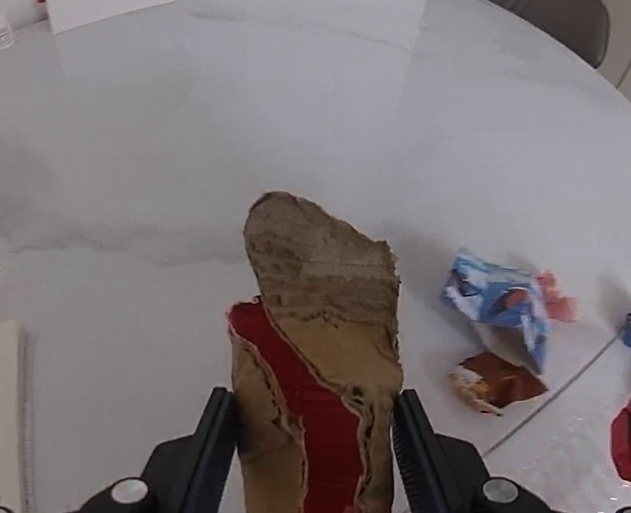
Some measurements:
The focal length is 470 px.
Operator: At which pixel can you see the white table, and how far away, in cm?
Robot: (396, 119), 44.5 cm
